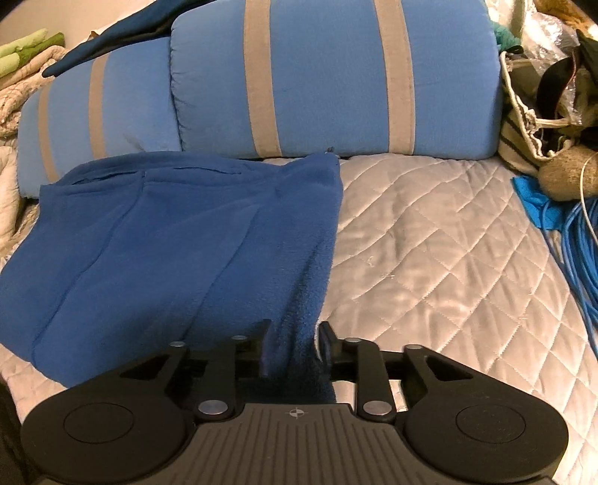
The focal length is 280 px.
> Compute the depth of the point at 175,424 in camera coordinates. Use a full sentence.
Measured from the camera, the point at 175,424 is 4.8 centimetres away.
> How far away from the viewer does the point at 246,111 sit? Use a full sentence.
The point at 246,111 appears at a camera distance of 38.8 centimetres.
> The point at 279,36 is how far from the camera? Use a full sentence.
Measured from the camera, the point at 279,36 is 31.3 centimetres away.
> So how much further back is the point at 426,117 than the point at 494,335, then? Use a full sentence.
The depth of the point at 426,117 exceeds that of the point at 494,335 by 16.0 centimetres.
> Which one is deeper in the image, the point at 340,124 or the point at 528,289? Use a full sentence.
Between the point at 528,289 and the point at 340,124, the object deeper in the scene is the point at 340,124.
